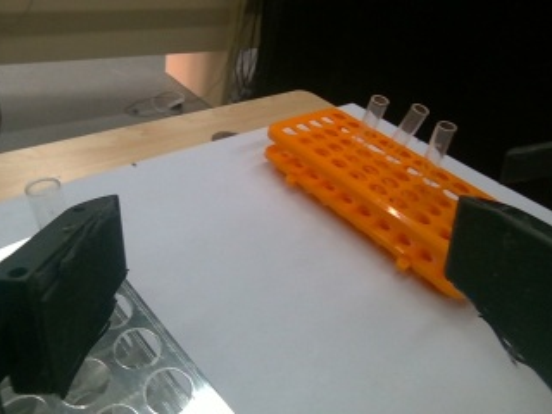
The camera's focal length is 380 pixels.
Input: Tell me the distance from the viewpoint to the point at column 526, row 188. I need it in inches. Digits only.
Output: 39.5
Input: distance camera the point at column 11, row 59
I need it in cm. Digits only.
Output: 120.7
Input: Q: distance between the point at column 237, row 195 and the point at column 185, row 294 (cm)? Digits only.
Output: 13.0
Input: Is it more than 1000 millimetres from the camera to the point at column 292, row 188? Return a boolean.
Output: false
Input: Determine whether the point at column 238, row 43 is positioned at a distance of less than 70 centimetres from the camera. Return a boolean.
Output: false
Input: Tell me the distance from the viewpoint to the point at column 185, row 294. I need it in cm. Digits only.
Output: 26.9
